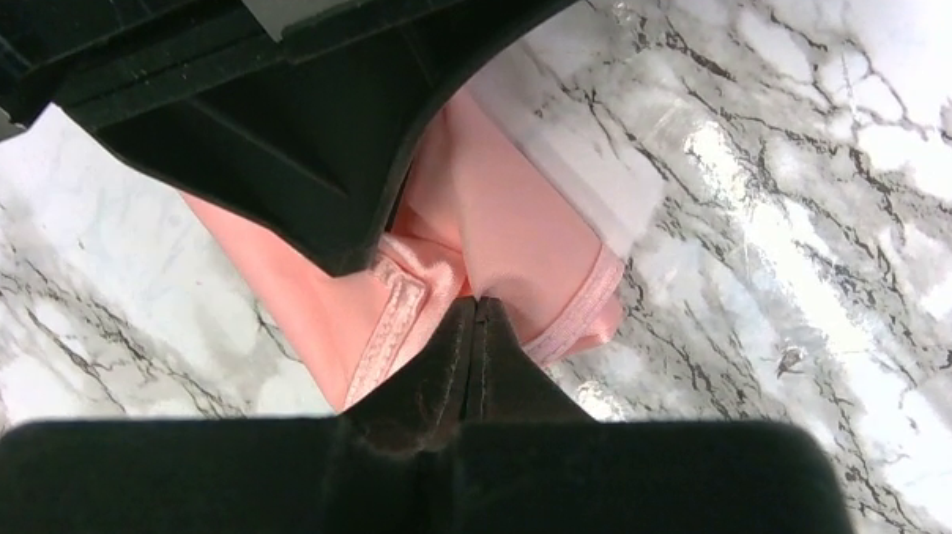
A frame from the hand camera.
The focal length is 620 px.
Input: how far r the fingers from the pink cloth @ (484, 229)
Output: 21 mm
